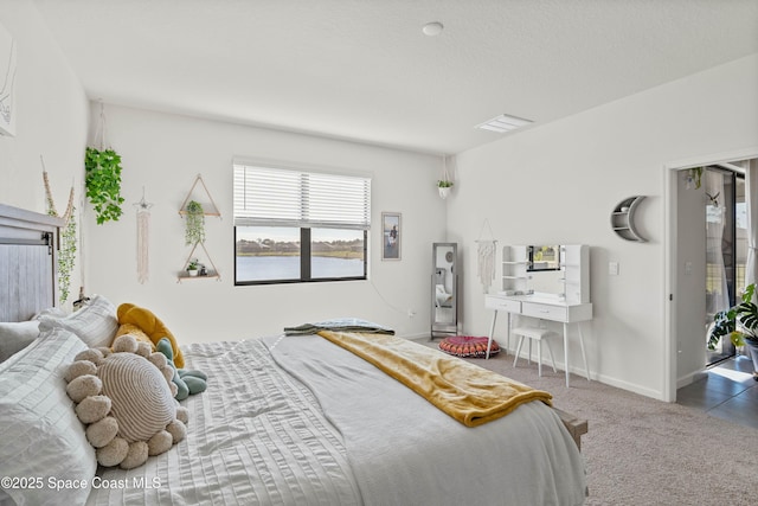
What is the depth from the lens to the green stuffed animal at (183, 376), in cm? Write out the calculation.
Edge pixels: (164, 337), (189, 397)
True size across the view ≈ 30.2 cm
Size in pixels = sqrt((189 - 164)^2 + (397 - 337)^2) = 65 px
Focal length ≈ 380 px
Distance = focal length * true size / size in pixels = 380 * 30.2 / 65 = 176.6 cm
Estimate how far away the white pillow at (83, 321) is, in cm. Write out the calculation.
Edge pixels: (39, 321), (117, 321)
True size across the view ≈ 36.7 cm
Size in pixels = 117 - 39 = 78 px
Distance = focal length * true size / size in pixels = 380 * 36.7 / 78 = 178.8 cm
